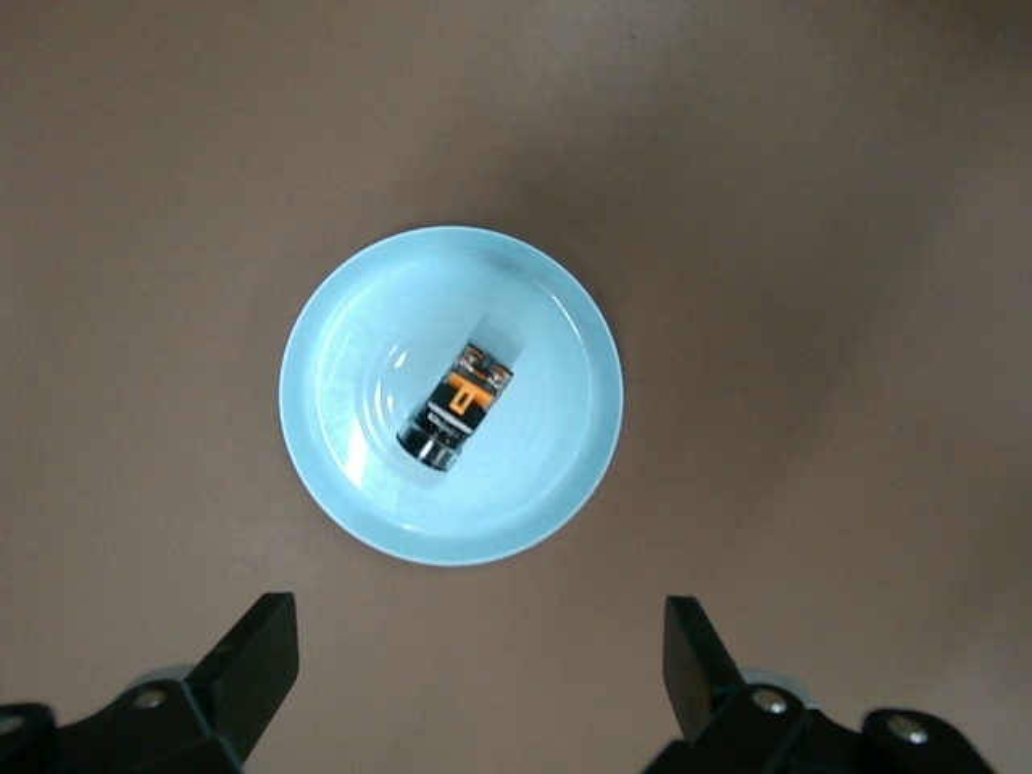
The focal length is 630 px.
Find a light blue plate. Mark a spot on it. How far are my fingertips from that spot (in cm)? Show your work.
Where the fingertips would meet: pixel (481, 630), depth ≈ 16.4 cm
Light blue plate: pixel (389, 321), depth ≈ 34.2 cm
Ahead = object depth - fingertip depth = 34.2 - 16.4 = 17.8 cm
Right of the fingertips ≈ -6.2 cm
Down from the fingertips ≈ -10.2 cm
Straight-line distance = sqrt(ahead^2 + right^2 + down^2) = sqrt(17.8^2 + (-6.2)^2 + (-10.2)^2) = 21.4 cm
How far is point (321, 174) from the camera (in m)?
0.333
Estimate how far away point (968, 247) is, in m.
0.371
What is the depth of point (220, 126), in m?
0.325
